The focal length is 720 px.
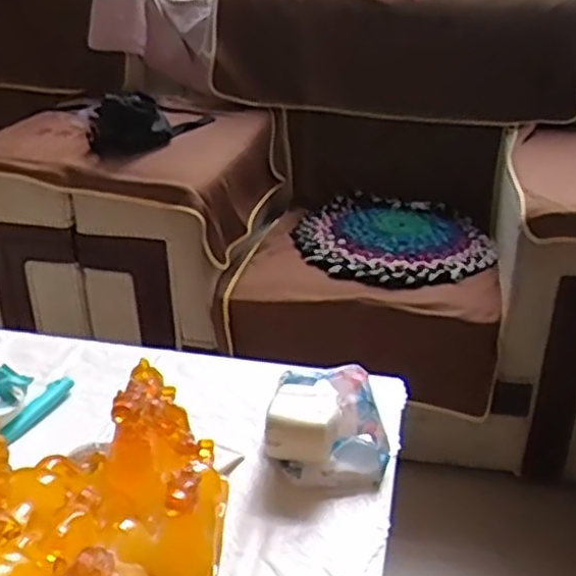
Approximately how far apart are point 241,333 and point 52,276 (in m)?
0.383

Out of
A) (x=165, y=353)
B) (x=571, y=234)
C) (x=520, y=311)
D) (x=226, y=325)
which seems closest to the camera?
(x=165, y=353)

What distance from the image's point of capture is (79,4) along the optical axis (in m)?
1.756

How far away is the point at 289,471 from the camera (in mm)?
677

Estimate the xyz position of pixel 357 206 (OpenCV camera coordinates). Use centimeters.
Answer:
(15.9, -18.6, 164.6)

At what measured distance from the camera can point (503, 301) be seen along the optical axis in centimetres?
126.7

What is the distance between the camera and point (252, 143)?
1559 millimetres

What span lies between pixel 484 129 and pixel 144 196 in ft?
2.479

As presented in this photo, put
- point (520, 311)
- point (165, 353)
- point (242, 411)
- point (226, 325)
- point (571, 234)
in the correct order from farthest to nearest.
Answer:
point (226, 325), point (520, 311), point (571, 234), point (165, 353), point (242, 411)

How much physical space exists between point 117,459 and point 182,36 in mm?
1537

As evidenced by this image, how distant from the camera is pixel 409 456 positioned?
137.7cm

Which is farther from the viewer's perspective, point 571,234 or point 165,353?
point 571,234

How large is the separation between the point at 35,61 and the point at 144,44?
29.7 centimetres

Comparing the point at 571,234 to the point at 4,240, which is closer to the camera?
the point at 571,234

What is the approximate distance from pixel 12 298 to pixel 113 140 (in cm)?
38.8

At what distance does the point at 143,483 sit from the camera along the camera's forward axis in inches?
16.52

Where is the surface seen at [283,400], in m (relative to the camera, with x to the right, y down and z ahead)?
(-0.004, 0.110, 0.704)

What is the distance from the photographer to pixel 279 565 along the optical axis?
1.942ft

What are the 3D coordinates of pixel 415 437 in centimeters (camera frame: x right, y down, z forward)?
(24.2, 28.4, 135.2)

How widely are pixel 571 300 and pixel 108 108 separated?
980 mm

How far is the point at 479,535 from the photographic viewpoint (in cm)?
123.2

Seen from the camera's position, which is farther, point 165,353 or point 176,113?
point 176,113

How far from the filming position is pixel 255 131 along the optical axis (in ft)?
5.196
